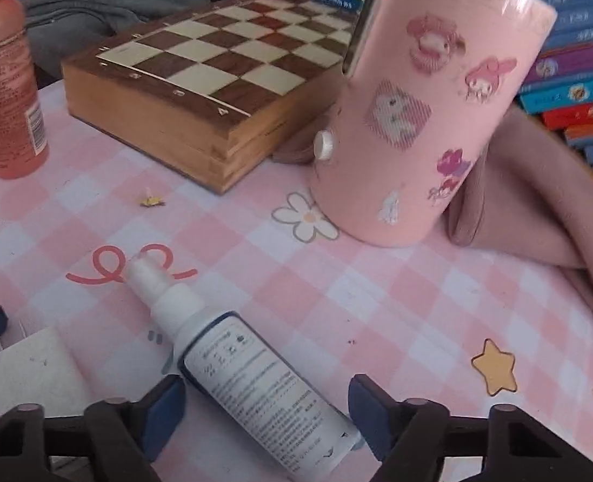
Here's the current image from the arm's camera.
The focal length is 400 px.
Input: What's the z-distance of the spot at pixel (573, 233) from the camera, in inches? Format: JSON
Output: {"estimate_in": 9.8}
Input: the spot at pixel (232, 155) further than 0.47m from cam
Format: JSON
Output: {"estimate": false}
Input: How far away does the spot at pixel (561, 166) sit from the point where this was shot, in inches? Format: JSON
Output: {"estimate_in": 10.3}
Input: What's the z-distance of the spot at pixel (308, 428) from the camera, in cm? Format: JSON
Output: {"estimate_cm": 11.4}
